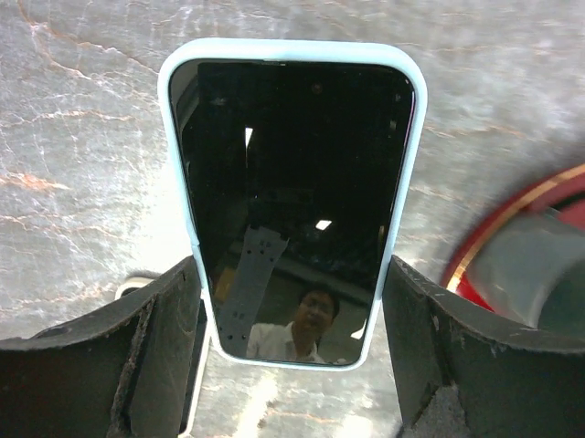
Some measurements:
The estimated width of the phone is 7.4 cm.
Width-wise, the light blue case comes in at 7.4 cm.
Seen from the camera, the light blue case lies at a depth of 9.3 cm.
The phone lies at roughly 10.6 cm from the camera.
